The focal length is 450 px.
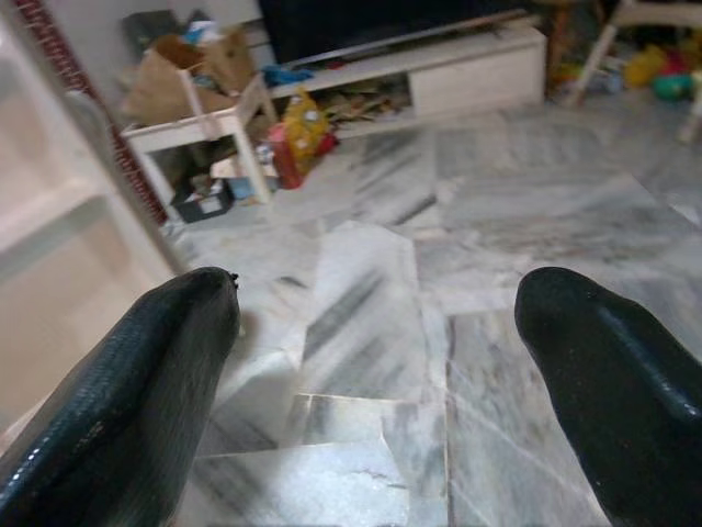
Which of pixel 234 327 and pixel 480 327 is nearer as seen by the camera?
pixel 234 327

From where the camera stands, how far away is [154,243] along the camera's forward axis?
2.587ft

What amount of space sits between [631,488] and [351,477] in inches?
35.75

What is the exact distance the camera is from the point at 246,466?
3.126 feet

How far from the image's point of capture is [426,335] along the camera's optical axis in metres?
1.114

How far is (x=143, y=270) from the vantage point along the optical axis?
820 mm

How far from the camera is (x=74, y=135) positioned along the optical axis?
652 millimetres

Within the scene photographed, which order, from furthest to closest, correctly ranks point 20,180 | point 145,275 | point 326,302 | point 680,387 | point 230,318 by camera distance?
point 326,302
point 145,275
point 20,180
point 230,318
point 680,387

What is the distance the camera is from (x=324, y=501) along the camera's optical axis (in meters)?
0.863

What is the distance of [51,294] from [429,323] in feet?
2.654

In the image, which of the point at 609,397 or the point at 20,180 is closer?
the point at 609,397

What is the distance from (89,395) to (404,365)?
1.040m

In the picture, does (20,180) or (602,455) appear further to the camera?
(20,180)

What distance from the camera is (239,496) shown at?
35.66 inches

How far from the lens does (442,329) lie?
111.4 centimetres

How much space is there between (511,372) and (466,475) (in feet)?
0.823

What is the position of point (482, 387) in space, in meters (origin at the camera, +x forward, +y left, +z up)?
(0.971, -0.279, -0.268)

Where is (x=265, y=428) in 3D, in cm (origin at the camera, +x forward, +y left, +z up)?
(101.3, 19.9, -37.4)

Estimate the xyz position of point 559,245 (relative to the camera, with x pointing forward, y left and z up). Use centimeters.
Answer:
(125.6, -58.1, 5.1)

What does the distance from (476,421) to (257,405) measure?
0.506 meters

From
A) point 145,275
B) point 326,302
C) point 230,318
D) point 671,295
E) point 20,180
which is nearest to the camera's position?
point 230,318

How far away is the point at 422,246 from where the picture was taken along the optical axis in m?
1.387

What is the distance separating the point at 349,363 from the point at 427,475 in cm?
32.9
